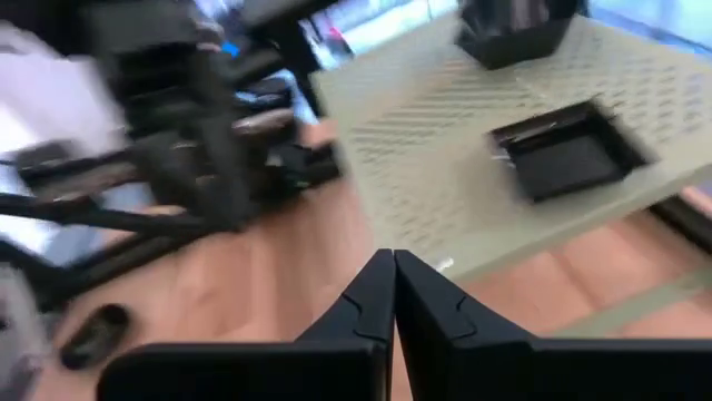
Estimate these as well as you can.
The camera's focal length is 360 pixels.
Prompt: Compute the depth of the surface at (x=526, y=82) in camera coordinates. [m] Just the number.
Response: 0.266

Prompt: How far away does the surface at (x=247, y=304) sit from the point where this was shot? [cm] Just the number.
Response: 42.2

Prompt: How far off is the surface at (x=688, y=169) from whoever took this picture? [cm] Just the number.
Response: 17.3

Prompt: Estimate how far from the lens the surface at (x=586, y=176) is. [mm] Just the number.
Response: 181

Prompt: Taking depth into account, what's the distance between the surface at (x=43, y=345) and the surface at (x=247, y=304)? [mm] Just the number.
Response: 318

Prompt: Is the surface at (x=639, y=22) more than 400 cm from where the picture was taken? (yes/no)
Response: no

